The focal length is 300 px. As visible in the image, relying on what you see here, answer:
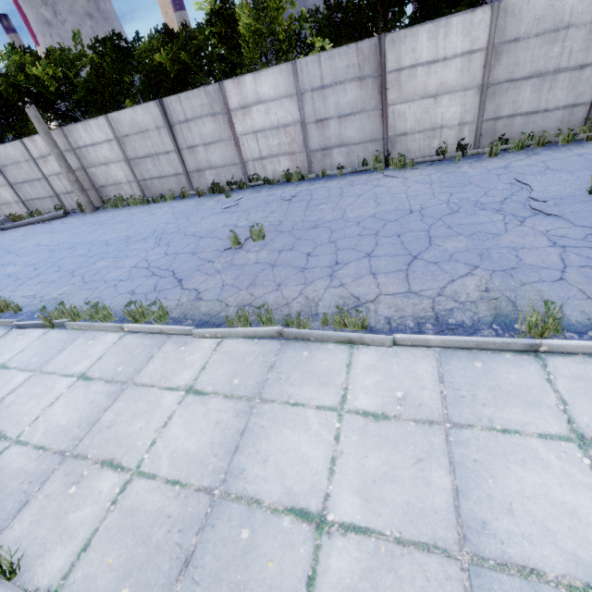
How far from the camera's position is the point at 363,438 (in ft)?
9.35

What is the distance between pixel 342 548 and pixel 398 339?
2.17m

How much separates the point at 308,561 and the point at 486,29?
12257mm

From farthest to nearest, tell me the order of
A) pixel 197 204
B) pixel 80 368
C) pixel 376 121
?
pixel 197 204
pixel 376 121
pixel 80 368

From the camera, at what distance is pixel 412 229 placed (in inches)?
247

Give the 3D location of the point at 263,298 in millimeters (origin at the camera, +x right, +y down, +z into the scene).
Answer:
(-583, 41, 5254)

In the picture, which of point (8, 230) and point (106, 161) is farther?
point (8, 230)

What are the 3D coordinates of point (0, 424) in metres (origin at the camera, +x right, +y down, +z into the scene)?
(-4.01, 1.74, 4.01)

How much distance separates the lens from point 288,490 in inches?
103

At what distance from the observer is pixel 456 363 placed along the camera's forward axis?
334cm

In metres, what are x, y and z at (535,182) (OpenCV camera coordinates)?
(5.47, -2.59, 6.77)

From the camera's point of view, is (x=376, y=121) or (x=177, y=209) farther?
(x=177, y=209)

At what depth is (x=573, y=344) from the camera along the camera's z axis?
3066 mm

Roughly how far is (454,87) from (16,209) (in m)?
23.7

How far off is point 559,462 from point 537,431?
0.85 ft

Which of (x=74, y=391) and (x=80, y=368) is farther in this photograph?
(x=80, y=368)

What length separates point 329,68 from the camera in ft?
32.2

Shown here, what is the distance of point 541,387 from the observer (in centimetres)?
291

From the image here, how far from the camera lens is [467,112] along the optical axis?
31.0ft

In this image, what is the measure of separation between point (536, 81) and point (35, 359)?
1411 cm

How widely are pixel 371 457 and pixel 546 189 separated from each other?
23.4 feet

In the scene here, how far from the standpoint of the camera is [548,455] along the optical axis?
2.43 metres

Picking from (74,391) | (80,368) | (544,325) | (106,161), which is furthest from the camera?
(106,161)
